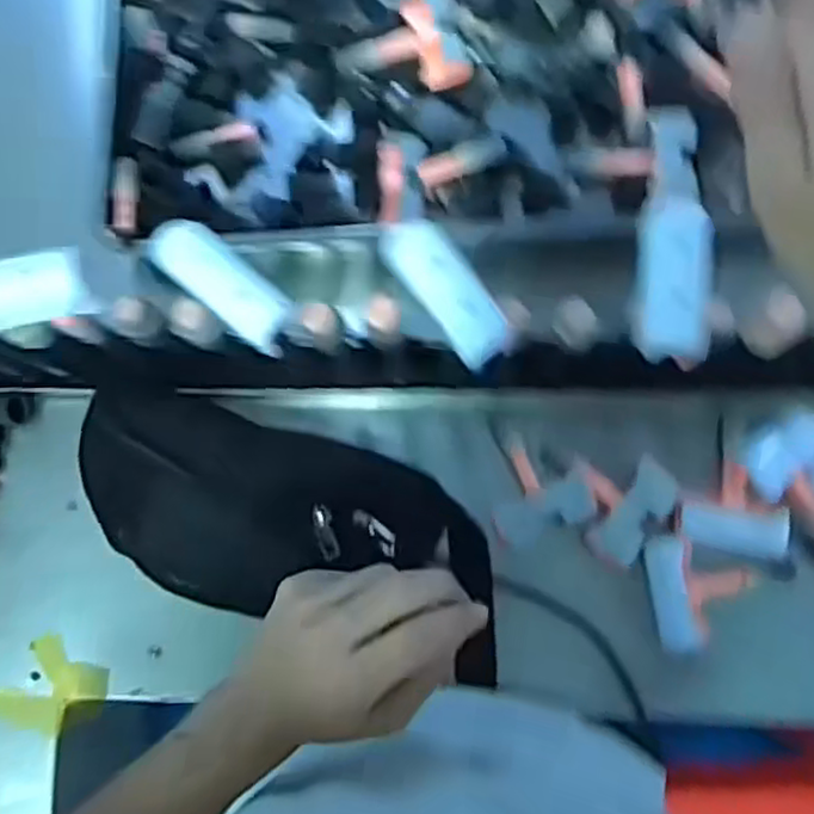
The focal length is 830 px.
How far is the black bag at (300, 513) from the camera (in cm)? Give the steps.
Edges: (79, 463), (492, 592)
True size ~ 32.2 cm
Size in pixels = sqrt((492 - 79)**2 + (592 - 463)**2) = 433 px
Distance from the camera = focal length * true size / size in pixels = 830 * 32.2 / 433 = 61.7 cm
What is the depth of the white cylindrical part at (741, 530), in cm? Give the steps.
Edges: (680, 524), (789, 536)
True size ~ 8.3 cm
Size in pixels = sqrt((789 - 680)**2 + (536 - 524)**2) = 110 px
Distance from the camera = focal length * true size / size in pixels = 830 * 8.3 / 110 = 62.6 cm
